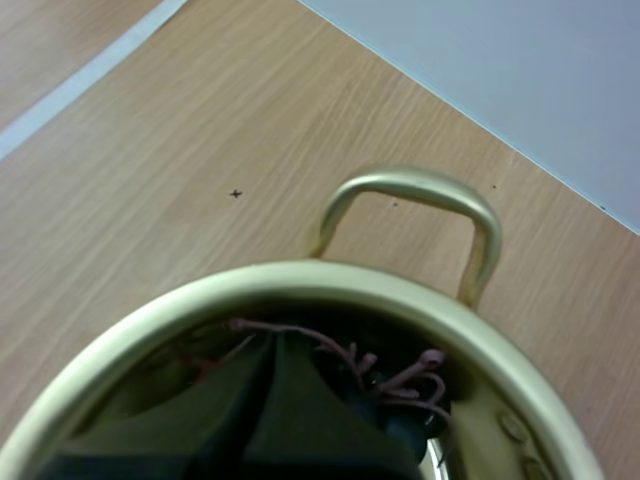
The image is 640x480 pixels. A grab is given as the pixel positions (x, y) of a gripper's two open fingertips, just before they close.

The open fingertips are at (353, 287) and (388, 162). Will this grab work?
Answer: Yes

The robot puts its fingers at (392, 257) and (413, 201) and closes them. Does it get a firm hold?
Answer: Yes

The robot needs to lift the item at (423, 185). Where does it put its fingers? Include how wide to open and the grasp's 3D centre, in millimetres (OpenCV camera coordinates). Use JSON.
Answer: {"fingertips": [[293, 204], [521, 268]], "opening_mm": 80, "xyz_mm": [28, -2, 131]}

